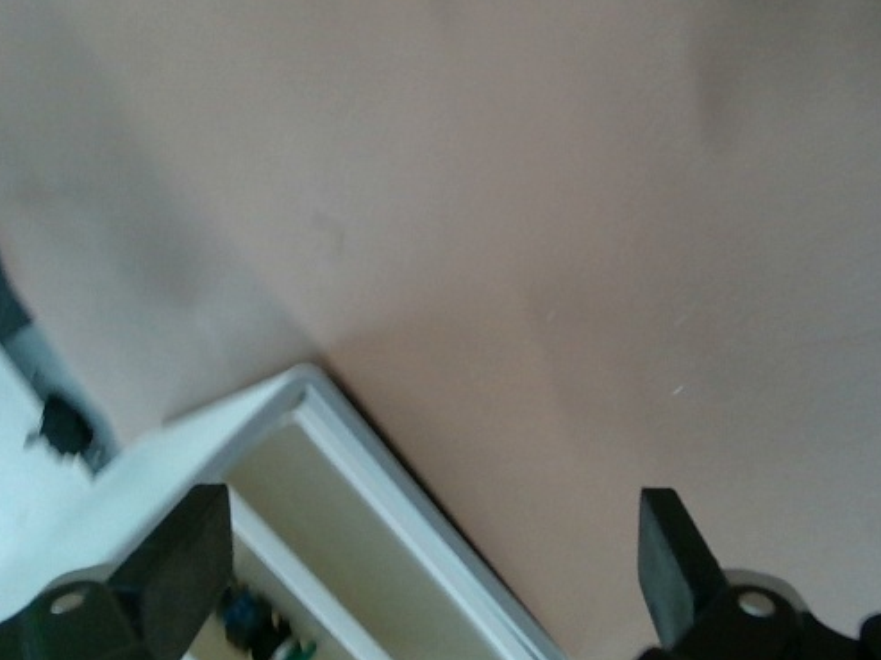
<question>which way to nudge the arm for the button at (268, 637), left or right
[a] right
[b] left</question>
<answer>b</answer>
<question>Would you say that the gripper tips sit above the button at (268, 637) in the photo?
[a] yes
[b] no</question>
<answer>a</answer>
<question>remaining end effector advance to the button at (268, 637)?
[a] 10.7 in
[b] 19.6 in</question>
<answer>a</answer>
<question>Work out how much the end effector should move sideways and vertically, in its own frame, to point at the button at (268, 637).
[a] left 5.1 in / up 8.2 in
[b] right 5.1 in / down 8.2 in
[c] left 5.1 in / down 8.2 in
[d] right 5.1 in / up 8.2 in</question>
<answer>c</answer>
